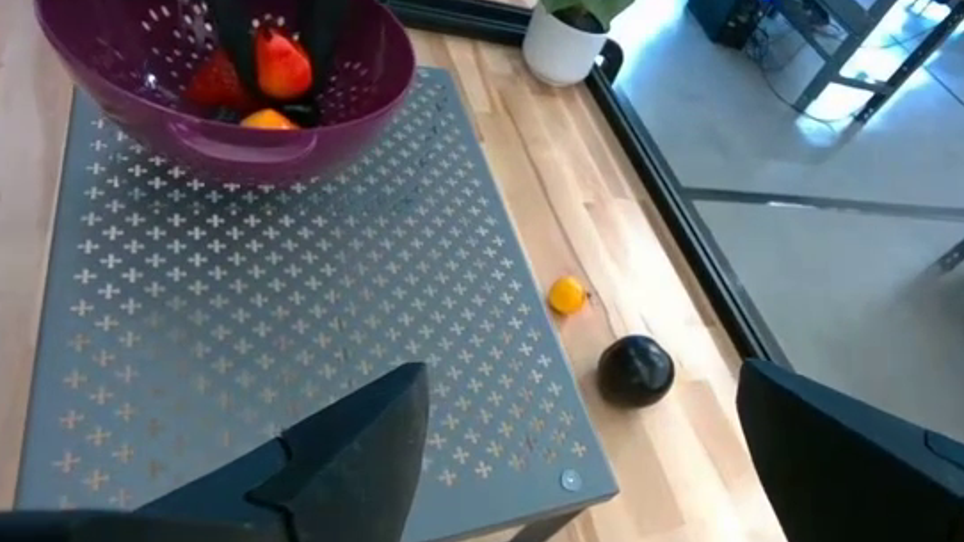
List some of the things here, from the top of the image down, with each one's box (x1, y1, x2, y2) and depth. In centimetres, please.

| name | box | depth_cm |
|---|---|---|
| white plant pot | [523, 4, 607, 87] | 69.3 |
| small orange fruit | [548, 275, 587, 315] | 48.9 |
| dark purple round eggplant | [598, 336, 674, 407] | 44.2 |

